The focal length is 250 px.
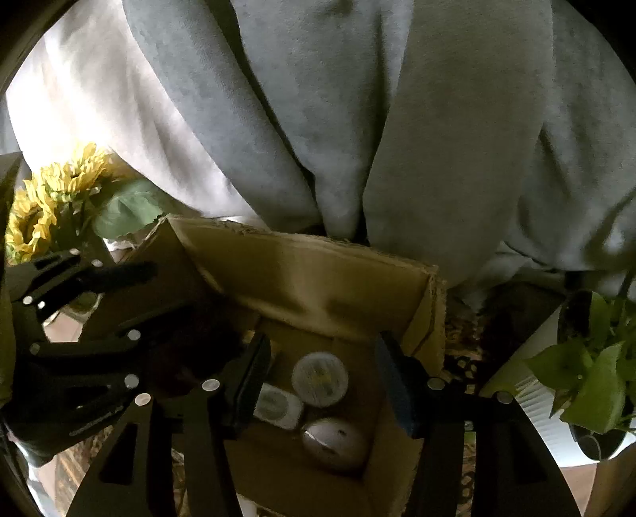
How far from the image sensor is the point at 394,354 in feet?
0.30

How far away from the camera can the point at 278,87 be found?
0.393 feet

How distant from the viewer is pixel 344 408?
0.21m

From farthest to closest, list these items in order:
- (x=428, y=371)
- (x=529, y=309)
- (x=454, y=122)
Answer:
(x=529, y=309)
(x=428, y=371)
(x=454, y=122)

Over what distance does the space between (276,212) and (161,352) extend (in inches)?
7.26

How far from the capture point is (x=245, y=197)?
206 millimetres

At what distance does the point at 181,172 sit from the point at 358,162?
0.682 ft

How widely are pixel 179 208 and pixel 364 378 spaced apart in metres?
0.27

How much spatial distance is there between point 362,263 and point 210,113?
0.476 ft

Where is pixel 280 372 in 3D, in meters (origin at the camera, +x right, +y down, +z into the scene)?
(-0.044, 0.104, 0.240)

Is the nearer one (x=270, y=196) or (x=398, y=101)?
(x=398, y=101)

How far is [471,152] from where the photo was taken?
8.9 cm

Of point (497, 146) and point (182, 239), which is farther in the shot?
point (182, 239)

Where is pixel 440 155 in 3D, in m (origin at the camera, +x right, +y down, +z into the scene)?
(0.057, -0.057, 0.099)

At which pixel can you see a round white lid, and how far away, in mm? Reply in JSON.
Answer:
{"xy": [320, 379], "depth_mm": 208}

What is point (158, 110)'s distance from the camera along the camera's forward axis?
18.6 centimetres

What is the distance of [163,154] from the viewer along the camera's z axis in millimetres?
209

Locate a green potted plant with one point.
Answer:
[596, 370]

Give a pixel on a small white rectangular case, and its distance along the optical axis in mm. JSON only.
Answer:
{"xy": [278, 406], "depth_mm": 205}

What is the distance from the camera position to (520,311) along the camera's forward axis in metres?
0.21
